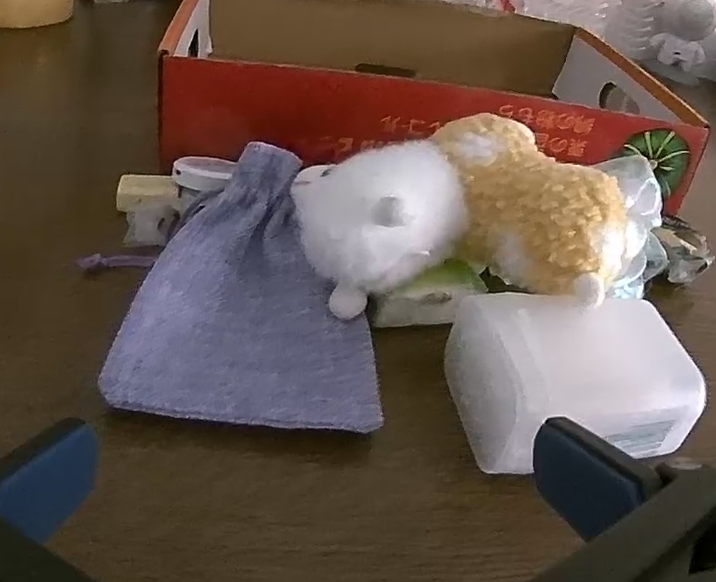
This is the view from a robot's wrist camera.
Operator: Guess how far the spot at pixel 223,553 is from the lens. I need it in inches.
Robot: 7.8in
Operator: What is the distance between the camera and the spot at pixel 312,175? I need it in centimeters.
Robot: 28.7cm
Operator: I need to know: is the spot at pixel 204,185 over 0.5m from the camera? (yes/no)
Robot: no
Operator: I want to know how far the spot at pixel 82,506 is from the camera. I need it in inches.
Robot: 7.9in
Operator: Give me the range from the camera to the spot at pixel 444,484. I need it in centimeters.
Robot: 23.3cm
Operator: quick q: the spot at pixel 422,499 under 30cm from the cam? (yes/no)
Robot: yes
